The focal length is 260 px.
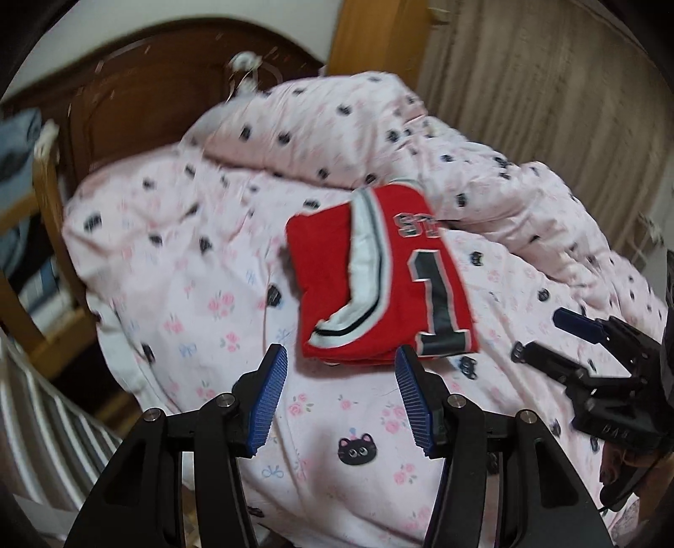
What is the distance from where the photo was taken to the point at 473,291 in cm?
38.6

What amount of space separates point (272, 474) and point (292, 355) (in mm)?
112

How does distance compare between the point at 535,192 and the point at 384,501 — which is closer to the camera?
the point at 384,501

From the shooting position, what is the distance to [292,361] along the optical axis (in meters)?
0.227

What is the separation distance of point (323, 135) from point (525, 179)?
1.531ft

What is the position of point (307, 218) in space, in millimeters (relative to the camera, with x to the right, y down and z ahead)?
(-38, -81, 310)

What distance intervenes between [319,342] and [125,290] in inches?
8.87

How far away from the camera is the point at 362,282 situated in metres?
0.238

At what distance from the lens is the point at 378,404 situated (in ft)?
0.695

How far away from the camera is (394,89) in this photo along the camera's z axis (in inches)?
20.41

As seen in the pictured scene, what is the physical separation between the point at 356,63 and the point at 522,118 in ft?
4.260

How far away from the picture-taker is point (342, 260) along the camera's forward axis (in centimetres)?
26.0

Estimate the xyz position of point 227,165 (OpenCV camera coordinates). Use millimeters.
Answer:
(-276, -300, 556)

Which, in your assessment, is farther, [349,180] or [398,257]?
[349,180]

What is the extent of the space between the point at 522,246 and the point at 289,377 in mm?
561

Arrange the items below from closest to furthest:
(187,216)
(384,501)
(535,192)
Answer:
(384,501), (187,216), (535,192)

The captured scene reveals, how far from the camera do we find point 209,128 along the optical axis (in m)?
0.601

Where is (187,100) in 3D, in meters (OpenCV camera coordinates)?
(-0.614, -0.750, 0.720)

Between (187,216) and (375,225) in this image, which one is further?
(187,216)

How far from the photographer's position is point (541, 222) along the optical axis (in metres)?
0.427

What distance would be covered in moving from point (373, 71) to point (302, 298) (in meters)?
1.624

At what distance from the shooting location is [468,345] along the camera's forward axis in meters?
0.226

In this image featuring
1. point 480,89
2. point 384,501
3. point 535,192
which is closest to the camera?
point 384,501
